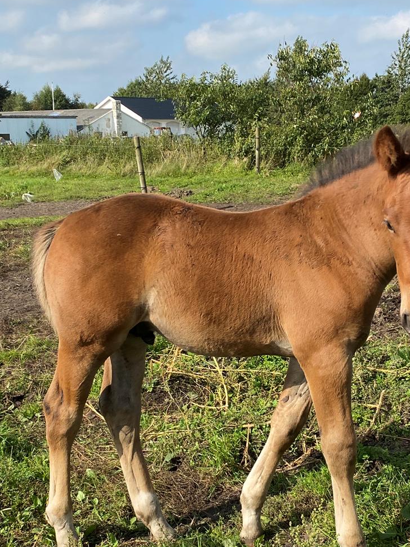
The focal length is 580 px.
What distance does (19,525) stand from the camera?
3246mm

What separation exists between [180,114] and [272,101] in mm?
4550

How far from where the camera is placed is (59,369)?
10.1 ft

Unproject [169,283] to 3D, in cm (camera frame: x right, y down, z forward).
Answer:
(-18, 5, 295)

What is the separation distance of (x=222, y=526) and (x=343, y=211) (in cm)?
190

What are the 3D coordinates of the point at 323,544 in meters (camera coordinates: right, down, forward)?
(0.65, 1.48, 3.01)

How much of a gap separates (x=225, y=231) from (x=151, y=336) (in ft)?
2.34

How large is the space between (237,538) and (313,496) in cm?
61

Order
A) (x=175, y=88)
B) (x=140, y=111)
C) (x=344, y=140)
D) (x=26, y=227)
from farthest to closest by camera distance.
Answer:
(x=140, y=111), (x=175, y=88), (x=344, y=140), (x=26, y=227)

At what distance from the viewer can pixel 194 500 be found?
356cm

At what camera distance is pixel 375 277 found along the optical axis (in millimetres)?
2776

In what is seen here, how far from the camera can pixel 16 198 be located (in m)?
16.9

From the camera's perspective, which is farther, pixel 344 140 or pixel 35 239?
pixel 344 140

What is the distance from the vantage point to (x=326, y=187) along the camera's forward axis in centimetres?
306

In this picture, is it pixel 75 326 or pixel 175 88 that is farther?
pixel 175 88

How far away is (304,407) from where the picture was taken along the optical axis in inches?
122

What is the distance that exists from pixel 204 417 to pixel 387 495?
1.50 metres

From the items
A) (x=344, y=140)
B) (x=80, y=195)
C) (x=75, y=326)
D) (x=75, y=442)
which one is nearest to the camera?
(x=75, y=326)

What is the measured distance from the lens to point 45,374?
5013 mm

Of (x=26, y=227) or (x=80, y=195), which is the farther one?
(x=80, y=195)

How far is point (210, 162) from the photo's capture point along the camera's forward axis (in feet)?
73.6

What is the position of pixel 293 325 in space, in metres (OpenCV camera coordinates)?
(0.43, 0.26, 2.82)

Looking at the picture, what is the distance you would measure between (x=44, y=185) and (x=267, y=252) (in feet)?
58.2
